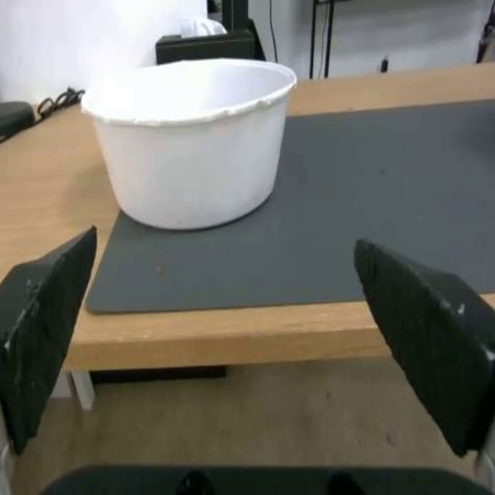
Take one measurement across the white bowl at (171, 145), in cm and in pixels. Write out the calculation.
True span ≈ 18.1 cm
Edge pixels: (102, 151), (281, 138)
Span in the image = √((281 − 102)² + (151 − 138)²) = 179 px
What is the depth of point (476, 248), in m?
0.294
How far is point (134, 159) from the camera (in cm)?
30.8
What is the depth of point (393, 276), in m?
0.104
